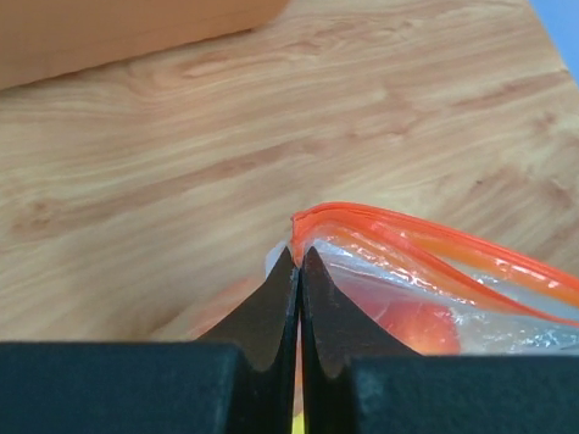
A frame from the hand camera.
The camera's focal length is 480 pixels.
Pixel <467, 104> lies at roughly 54 centimetres from the camera.
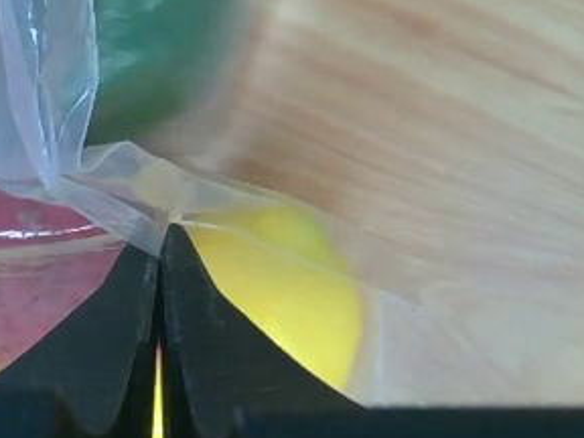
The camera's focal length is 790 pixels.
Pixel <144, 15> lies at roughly 20 centimetres from the camera.
